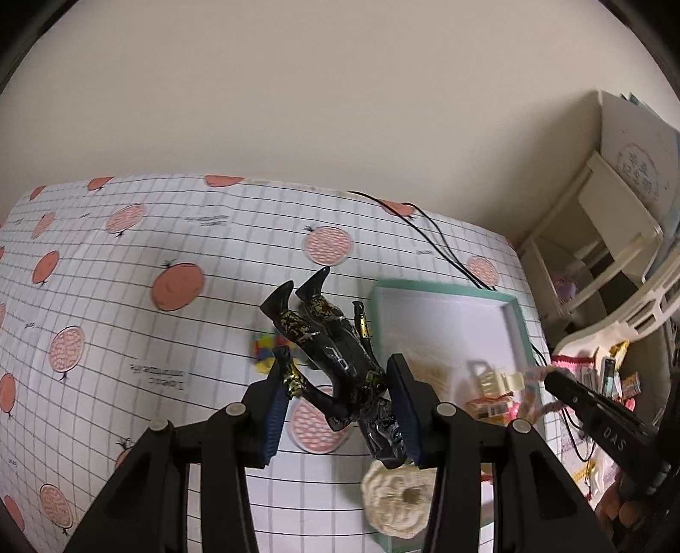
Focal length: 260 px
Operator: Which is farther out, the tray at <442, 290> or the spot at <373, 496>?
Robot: The tray at <442, 290>
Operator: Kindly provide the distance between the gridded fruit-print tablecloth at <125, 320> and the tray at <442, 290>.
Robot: ~38.4 cm
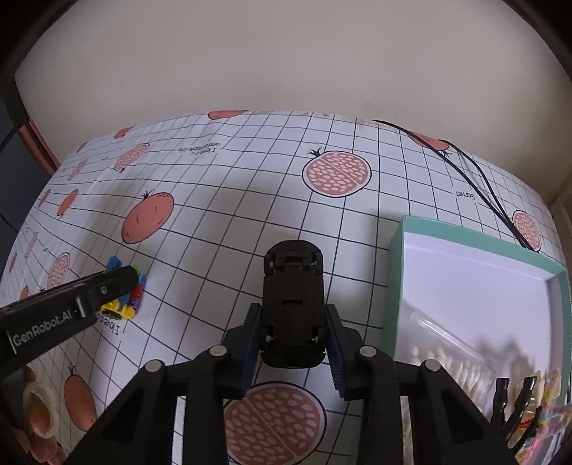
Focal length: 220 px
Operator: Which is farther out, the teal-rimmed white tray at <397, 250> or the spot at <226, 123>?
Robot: The spot at <226, 123>
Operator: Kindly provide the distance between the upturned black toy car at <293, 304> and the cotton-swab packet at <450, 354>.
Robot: ~9.4 cm
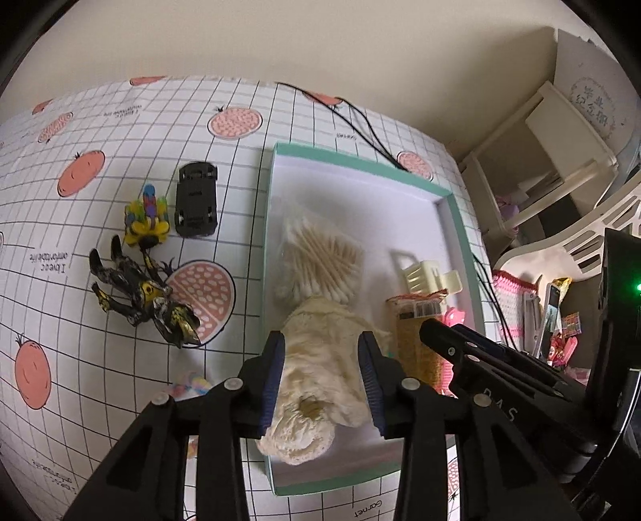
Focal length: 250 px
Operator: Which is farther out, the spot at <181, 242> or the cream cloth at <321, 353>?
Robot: The spot at <181, 242>
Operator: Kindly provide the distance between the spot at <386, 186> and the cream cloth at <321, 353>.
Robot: ~21.0 cm
